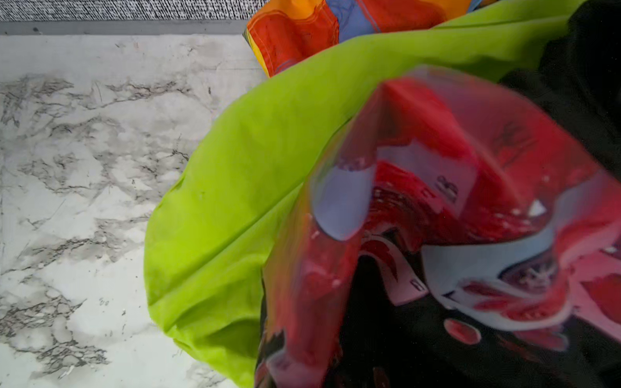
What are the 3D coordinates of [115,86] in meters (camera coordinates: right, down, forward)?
(-0.211, -0.109, 0.285)

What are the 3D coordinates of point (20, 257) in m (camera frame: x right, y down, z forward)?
(-0.280, 0.058, 0.247)

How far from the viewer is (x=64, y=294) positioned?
23.6cm

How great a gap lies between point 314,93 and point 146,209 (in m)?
0.193

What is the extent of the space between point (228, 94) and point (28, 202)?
0.226 m

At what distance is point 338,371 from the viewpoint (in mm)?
89

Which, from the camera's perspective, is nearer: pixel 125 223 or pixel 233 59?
pixel 125 223

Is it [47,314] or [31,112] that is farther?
[31,112]

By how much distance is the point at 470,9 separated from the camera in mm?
201

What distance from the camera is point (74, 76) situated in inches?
11.48

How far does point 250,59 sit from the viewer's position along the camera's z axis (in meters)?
0.278

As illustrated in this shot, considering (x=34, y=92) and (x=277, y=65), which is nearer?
(x=277, y=65)

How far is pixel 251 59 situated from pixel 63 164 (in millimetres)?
219

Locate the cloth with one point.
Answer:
[467, 219]

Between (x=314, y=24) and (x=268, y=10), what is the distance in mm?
47

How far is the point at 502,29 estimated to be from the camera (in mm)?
164

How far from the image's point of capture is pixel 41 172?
0.267 metres

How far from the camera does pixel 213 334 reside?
15.4 centimetres
